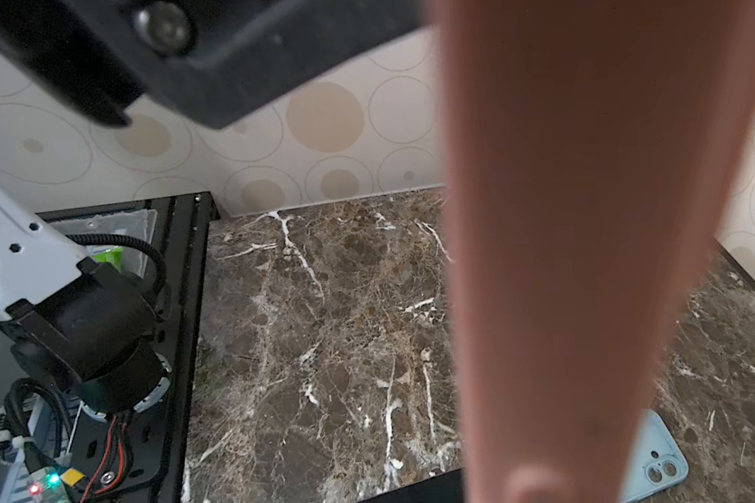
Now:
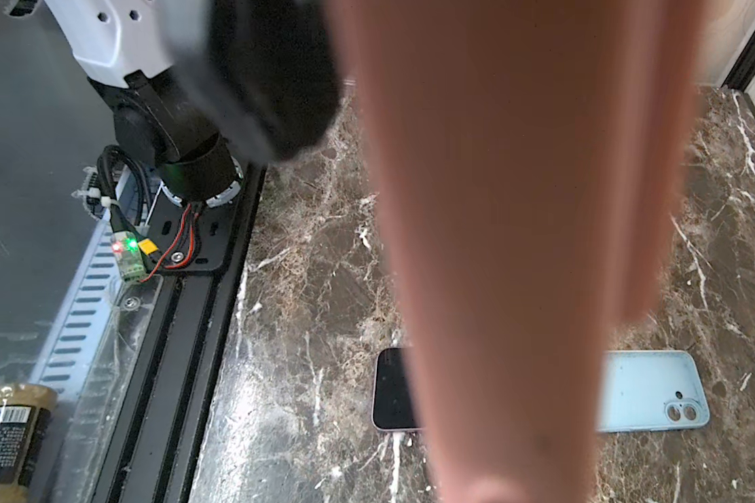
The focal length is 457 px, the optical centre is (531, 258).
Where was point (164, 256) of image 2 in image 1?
[92, 481]
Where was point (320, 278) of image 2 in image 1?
[270, 451]
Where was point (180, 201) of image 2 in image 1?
[104, 416]
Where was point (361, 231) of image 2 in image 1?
[306, 389]
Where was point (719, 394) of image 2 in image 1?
[691, 440]
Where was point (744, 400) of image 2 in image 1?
[716, 439]
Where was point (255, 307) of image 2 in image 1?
out of view
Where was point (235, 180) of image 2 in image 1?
[163, 377]
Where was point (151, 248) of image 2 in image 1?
[76, 477]
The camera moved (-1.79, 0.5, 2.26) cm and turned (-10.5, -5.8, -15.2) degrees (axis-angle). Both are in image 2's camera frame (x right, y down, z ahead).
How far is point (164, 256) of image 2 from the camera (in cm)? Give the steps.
In image 1: (92, 481)
Lens distortion: small, but non-square pixels can throw off triangulation
Depth ~ 41.4 cm
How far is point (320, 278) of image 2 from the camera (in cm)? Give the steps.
In image 1: (270, 451)
Lens distortion: small, but non-square pixels can throw off triangulation
Depth ~ 45.4 cm
